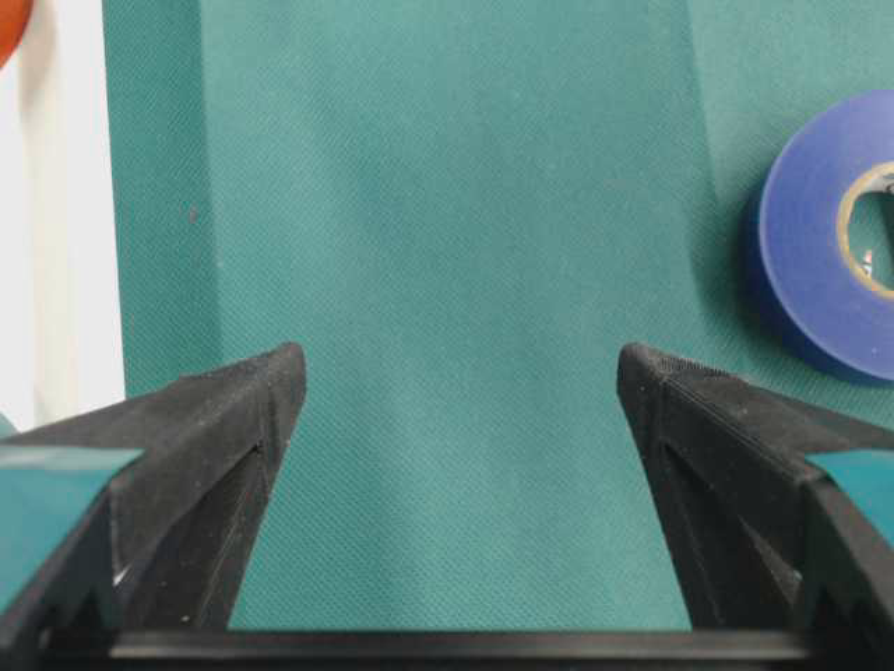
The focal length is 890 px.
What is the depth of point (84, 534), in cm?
9.1
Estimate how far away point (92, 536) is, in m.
0.092
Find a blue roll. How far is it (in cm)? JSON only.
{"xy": [817, 297], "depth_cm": 21.8}
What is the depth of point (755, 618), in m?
0.120
